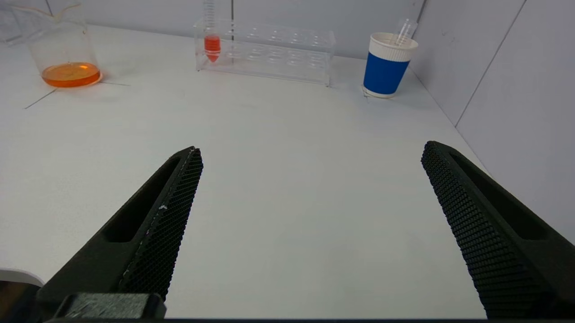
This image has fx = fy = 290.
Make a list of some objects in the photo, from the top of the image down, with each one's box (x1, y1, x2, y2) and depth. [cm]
glass beaker: [9, 0, 102, 87], 38.7 cm
clear plastic tube: [203, 0, 221, 62], 50.0 cm
clear plastic tube: [390, 18, 418, 47], 62.6 cm
clear test tube rack: [194, 19, 335, 86], 53.2 cm
blue paper cup: [363, 32, 418, 98], 46.2 cm

